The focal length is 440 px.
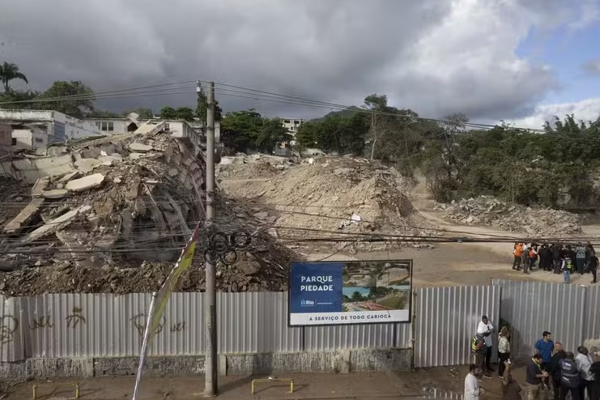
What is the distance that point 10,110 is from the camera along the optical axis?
122 ft

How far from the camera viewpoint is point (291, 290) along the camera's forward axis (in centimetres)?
951

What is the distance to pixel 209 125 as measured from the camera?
8.77 m

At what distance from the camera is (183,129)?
96.5 ft

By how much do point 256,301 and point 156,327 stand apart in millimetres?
2136

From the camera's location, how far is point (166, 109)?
6944 cm

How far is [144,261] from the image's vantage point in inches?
541

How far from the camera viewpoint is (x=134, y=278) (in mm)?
10831

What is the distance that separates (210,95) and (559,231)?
28018 millimetres

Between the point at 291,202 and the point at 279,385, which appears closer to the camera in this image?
the point at 279,385

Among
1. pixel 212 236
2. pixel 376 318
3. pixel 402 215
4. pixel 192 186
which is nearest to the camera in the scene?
pixel 212 236

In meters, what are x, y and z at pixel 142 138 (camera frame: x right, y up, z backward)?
(-7.64, 2.95, -21.20)

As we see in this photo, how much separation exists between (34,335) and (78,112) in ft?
194

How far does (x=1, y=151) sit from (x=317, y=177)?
800 inches

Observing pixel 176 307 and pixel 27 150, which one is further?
pixel 27 150

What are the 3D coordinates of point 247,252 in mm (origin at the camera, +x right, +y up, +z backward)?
(-1595, -1578, -13285)

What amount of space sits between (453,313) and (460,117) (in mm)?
46108

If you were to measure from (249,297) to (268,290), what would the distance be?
7.29 feet

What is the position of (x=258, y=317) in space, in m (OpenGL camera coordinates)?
(-0.89, -2.53, -9.44)

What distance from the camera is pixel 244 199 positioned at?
35.5 metres

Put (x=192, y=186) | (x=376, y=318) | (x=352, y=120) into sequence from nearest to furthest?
1. (x=376, y=318)
2. (x=192, y=186)
3. (x=352, y=120)

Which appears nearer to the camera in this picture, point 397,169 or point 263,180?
point 263,180

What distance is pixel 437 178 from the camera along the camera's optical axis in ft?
146
